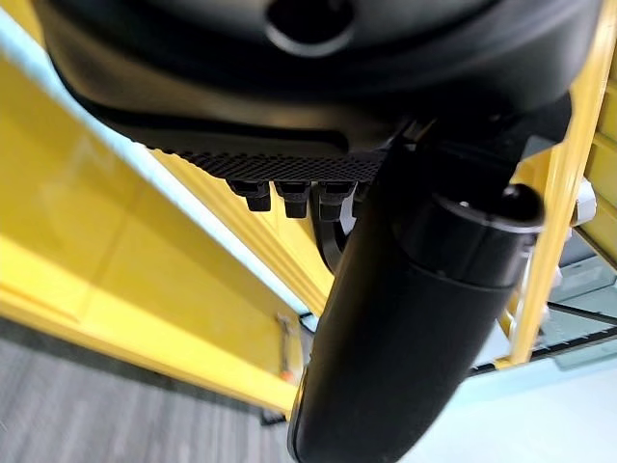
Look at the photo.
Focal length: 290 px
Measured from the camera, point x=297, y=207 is 8 inches away.
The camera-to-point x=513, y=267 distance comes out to 2 inches.
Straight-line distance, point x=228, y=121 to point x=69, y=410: 32 inches.
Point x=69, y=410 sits 23 inches from the camera.
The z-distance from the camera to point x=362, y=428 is 3 inches.
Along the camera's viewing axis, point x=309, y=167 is 4 inches out.
